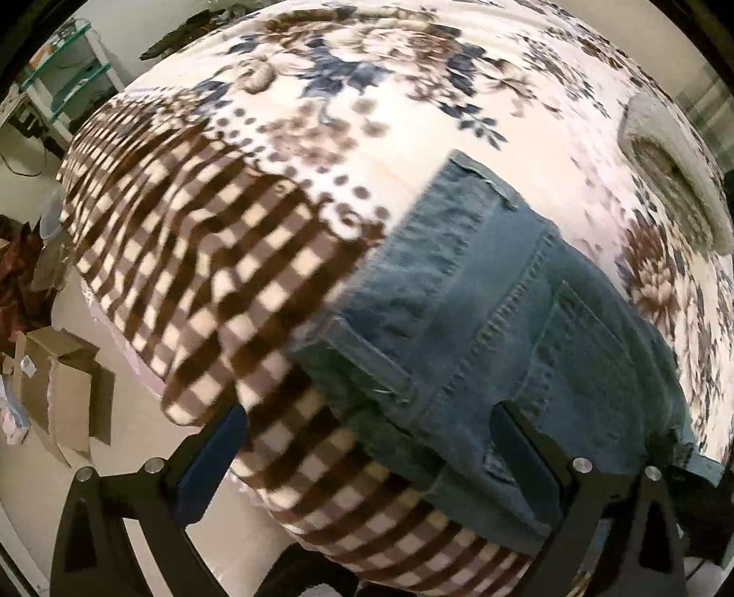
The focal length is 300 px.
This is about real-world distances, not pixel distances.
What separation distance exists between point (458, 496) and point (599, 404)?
131mm

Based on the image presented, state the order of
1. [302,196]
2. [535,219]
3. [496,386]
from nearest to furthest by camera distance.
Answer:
[496,386], [535,219], [302,196]

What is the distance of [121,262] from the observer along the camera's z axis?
0.193 m

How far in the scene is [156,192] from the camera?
0.202 m

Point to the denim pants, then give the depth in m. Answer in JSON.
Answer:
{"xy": [503, 297], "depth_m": 0.169}

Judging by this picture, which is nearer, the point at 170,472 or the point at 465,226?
the point at 170,472

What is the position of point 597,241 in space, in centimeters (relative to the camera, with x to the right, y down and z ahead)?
(22.9, -6.1, 22.1)

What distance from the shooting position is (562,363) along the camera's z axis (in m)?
0.169

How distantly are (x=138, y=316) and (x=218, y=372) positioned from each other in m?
0.101

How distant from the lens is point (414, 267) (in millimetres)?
165

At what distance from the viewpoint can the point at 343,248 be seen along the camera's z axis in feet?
0.639

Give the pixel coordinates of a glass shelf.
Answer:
[63,72]

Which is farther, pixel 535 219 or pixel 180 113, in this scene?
pixel 180 113

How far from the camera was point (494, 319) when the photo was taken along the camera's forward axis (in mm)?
166

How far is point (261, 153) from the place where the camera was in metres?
0.215

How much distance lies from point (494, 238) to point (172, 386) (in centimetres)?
23.3

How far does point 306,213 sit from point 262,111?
0.449 ft

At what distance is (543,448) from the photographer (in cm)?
6.9

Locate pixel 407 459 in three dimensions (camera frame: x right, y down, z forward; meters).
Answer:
(0.024, 0.095, 0.153)
